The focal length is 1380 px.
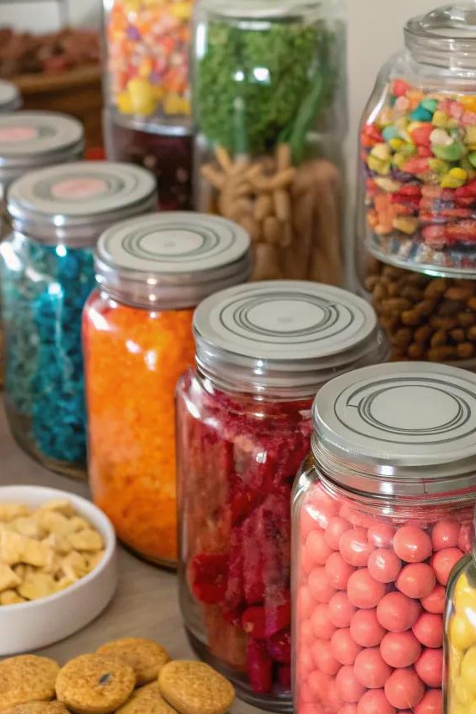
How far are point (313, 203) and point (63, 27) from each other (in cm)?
92

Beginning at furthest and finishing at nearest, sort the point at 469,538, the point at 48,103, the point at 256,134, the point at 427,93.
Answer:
1. the point at 48,103
2. the point at 256,134
3. the point at 427,93
4. the point at 469,538

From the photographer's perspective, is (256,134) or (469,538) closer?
(469,538)

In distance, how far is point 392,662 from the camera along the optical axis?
0.82 m

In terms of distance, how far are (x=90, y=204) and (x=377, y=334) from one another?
362 mm

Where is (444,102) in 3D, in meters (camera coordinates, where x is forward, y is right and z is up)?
(1.05, 0.16, 0.19)

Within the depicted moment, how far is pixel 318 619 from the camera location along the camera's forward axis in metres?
0.86

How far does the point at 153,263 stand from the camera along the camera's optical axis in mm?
1088

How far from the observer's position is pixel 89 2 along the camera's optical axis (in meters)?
2.28

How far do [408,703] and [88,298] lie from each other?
501 mm

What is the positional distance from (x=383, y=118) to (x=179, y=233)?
0.20 m

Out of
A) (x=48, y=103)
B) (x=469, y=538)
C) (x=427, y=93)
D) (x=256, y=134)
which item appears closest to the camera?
(x=469, y=538)

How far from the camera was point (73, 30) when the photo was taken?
203 centimetres

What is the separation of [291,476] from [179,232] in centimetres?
30

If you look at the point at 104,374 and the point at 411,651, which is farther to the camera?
the point at 104,374

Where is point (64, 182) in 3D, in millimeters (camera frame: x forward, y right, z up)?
(1292, -163, 164)

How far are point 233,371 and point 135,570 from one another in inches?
11.7

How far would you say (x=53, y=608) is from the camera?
1040mm

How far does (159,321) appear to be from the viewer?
109cm

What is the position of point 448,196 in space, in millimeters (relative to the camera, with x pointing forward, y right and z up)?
(1045, 160, 122)

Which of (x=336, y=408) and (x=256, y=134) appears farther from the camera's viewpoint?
(x=256, y=134)

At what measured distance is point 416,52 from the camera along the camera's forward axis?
107cm

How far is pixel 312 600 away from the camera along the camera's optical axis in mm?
861
